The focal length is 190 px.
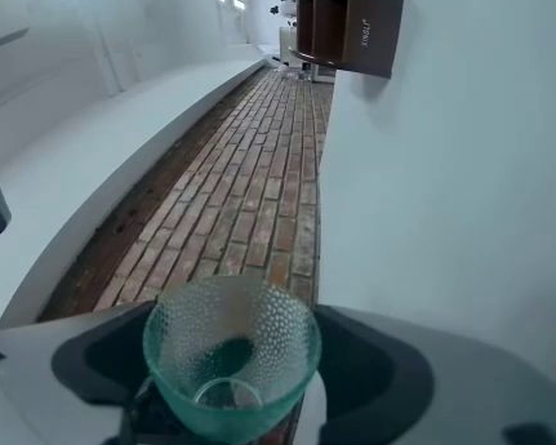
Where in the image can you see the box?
[357,26]

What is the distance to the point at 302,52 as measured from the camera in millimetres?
223

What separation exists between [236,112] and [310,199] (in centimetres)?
85.8

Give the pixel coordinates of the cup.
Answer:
(230, 352)

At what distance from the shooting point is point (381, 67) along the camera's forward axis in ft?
0.55

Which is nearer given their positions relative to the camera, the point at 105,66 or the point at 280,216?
the point at 280,216

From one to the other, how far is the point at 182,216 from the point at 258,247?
0.892 feet

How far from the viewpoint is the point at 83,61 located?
2.904ft

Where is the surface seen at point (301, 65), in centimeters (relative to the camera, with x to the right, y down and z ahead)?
(32.1, -170.0, 179.0)

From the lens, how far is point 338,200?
354mm

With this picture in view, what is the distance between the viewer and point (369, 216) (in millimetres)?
203

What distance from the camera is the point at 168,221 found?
1.822 feet

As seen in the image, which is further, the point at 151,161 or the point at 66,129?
the point at 66,129

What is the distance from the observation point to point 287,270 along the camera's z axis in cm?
49.0

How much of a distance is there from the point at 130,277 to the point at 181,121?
2.545 ft

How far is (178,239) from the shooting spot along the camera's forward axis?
0.52m

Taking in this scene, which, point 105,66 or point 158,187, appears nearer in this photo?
point 158,187

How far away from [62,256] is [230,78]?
1602 mm

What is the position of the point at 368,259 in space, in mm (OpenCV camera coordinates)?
(89, 36, 187)
